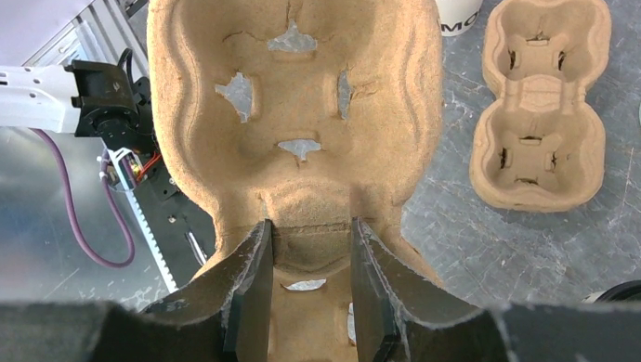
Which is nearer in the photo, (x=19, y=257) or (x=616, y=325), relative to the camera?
(x=616, y=325)

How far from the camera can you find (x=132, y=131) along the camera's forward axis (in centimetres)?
50.1

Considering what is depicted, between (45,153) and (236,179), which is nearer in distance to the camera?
(236,179)

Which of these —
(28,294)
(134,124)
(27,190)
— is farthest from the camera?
(27,190)

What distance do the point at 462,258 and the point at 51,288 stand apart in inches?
22.86

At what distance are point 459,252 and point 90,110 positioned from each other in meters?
0.44

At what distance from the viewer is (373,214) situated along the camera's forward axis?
0.502ft

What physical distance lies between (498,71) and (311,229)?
31.9 cm

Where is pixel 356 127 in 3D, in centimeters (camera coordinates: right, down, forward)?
(1.6, -2.3, 17.5)

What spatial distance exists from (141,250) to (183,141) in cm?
47.4

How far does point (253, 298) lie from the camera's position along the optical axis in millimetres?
89

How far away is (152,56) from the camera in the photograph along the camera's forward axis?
13.7 centimetres

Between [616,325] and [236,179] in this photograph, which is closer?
[616,325]

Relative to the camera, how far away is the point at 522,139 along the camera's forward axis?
1.314 feet

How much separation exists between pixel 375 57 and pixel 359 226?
7.2 centimetres

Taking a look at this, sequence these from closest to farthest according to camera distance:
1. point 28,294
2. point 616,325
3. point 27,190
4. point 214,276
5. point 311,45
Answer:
point 616,325, point 214,276, point 311,45, point 28,294, point 27,190

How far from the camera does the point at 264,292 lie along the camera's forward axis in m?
0.11

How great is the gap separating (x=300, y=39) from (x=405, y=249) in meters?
0.10

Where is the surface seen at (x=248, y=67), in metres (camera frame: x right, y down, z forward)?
(-0.030, -0.047, 0.168)

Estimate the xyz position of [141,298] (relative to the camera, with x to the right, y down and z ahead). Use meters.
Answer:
(-0.242, 0.159, 0.539)

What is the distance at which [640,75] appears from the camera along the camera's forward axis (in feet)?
1.36

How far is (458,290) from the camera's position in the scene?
0.42 metres

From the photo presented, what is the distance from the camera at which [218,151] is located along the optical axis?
0.15 meters
